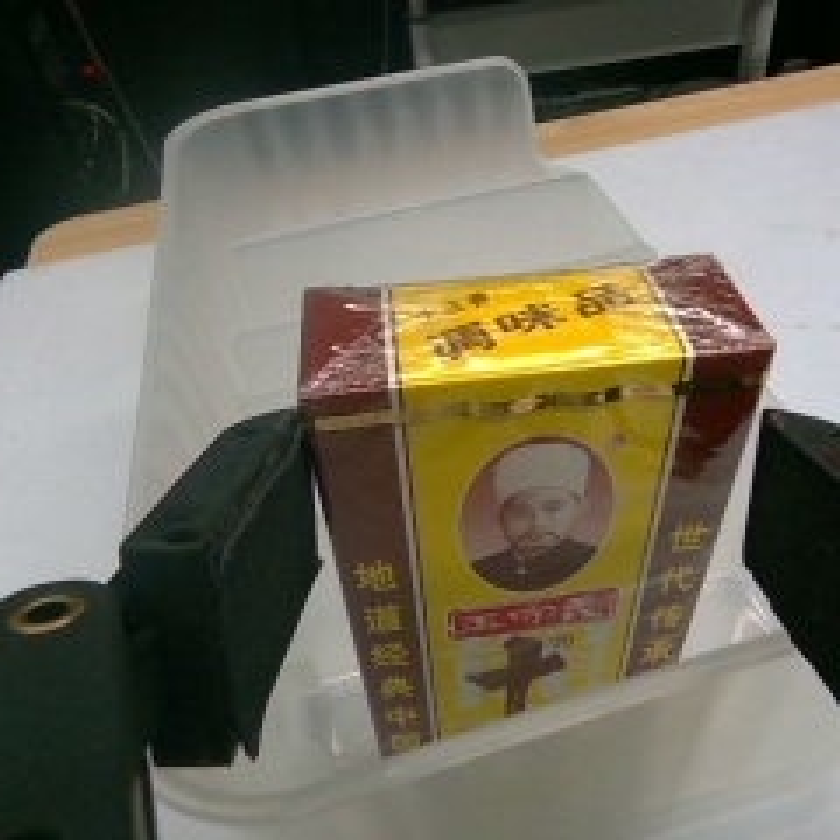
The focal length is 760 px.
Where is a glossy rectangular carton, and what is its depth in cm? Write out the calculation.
Pixel: (526, 404)
Edge pixels: (330, 526), (747, 435)
Span in the image = sqrt((747 - 330)^2 + (526 - 435)^2) = 427 px
Actual span: about 5.4 cm
Depth = focal length * actual span / span in the image = 760 * 5.4 / 427 = 9.6 cm
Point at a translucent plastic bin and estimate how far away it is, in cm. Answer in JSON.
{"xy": [376, 183], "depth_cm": 27.9}
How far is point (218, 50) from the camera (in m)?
1.39
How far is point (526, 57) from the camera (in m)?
1.50
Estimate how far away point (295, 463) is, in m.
0.09
